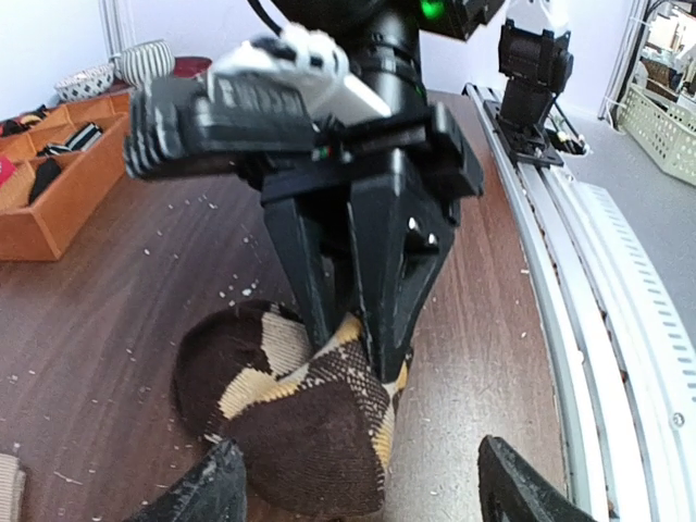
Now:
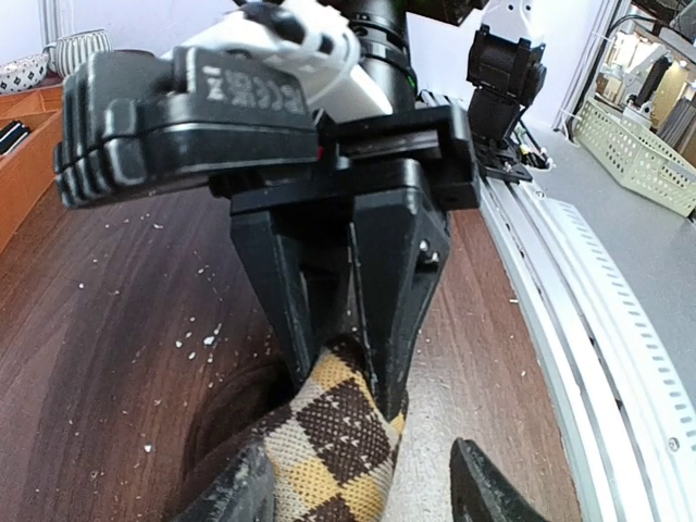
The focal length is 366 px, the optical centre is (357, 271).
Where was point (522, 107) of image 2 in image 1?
[554, 94]
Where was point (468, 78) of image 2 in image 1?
[500, 70]
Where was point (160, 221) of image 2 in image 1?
[215, 202]
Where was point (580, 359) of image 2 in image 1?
[586, 329]
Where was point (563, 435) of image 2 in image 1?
[557, 394]
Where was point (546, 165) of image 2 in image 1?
[583, 152]
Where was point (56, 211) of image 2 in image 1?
[127, 196]
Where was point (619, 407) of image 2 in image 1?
[623, 379]
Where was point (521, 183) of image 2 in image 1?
[552, 167]
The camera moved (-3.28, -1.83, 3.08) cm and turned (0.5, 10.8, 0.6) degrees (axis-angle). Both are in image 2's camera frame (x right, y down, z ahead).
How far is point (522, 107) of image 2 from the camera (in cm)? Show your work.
In image 1: (554, 94)
Lens distortion: too large to triangulate
Estimated depth ≈ 37.3 cm
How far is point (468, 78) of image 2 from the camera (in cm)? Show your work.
In image 1: (500, 70)
Lens distortion: too large to triangulate
Estimated depth ≈ 37.2 cm
